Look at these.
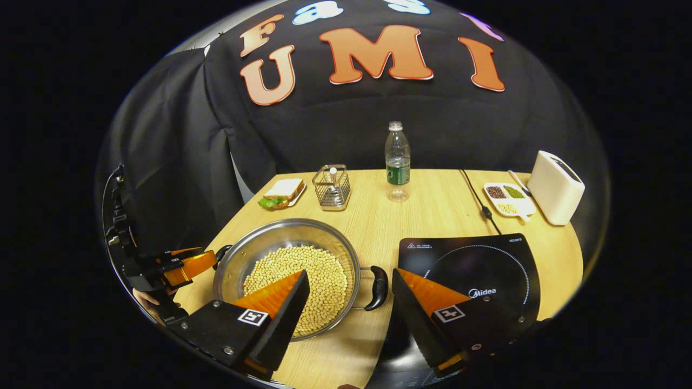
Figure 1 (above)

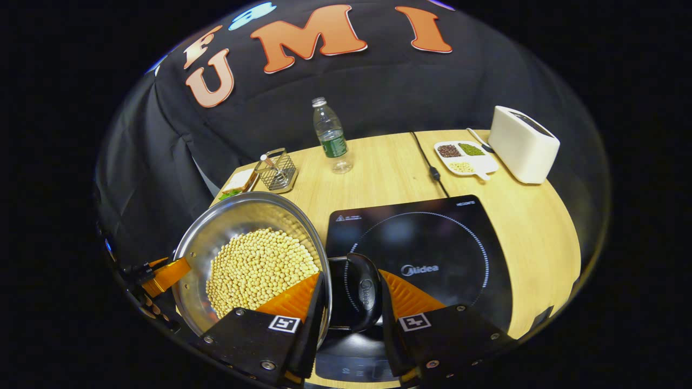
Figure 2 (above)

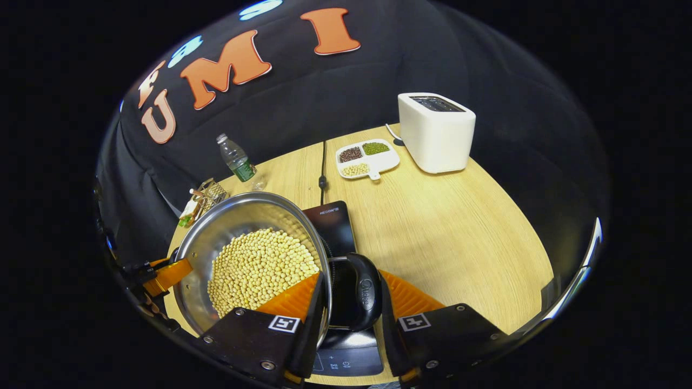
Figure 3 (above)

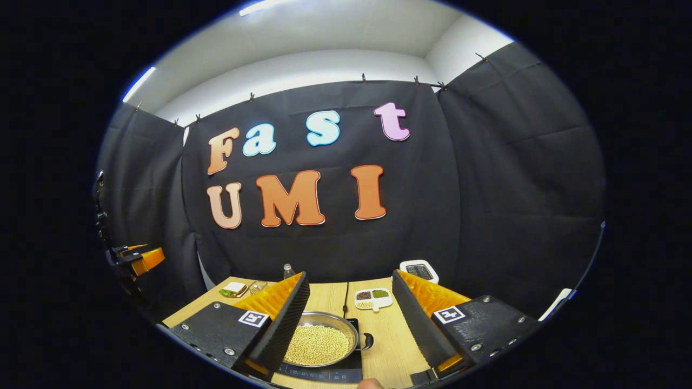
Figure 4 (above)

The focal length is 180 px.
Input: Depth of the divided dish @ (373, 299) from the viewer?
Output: About 551 mm
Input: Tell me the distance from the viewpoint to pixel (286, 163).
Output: About 759 mm
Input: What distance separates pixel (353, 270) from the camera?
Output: About 815 mm
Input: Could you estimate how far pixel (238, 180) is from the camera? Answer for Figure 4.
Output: About 737 mm
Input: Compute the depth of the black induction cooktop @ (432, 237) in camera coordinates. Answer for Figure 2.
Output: About 199 mm
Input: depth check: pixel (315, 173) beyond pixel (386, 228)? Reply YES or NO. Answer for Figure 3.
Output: YES
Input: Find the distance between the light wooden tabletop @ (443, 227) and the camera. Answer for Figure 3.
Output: About 264 mm
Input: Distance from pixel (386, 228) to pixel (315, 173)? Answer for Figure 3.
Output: About 272 mm
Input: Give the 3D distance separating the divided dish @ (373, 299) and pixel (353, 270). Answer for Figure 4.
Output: About 273 mm
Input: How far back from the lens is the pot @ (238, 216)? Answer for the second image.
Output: About 223 mm
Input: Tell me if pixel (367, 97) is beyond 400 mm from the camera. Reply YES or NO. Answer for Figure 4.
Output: YES
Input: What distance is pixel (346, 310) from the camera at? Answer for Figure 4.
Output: About 506 mm
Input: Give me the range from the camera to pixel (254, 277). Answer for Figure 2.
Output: About 184 mm
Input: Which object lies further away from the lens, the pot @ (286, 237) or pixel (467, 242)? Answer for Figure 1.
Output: The pot @ (286, 237)
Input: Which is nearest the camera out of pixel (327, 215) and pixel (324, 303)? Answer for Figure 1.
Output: Pixel (324, 303)
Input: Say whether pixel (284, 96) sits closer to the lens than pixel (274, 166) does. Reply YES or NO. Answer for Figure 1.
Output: YES
